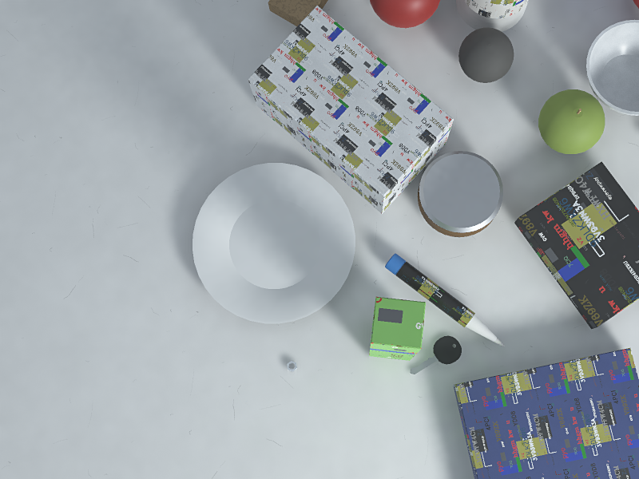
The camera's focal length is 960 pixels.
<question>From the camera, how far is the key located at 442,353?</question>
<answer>38.5 in</answer>
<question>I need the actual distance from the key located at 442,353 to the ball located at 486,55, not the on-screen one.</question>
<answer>12.0 in</answer>
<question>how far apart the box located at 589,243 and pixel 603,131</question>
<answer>4.6 in</answer>
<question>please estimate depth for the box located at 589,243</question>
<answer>38.0 in</answer>
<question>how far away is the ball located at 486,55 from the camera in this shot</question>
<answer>38.4 in</answer>
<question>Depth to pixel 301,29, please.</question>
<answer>37.6 in</answer>
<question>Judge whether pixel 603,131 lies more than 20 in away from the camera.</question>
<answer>yes</answer>
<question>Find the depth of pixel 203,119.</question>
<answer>40.7 in</answer>
